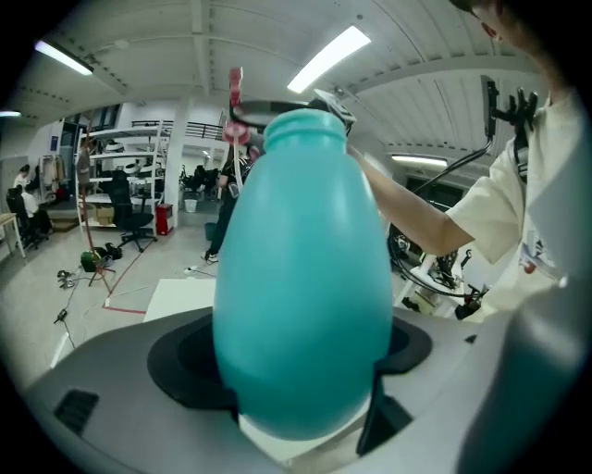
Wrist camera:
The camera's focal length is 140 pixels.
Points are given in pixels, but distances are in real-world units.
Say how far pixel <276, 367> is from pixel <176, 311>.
48 centimetres
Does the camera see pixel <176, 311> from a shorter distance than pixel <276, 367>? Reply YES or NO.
NO
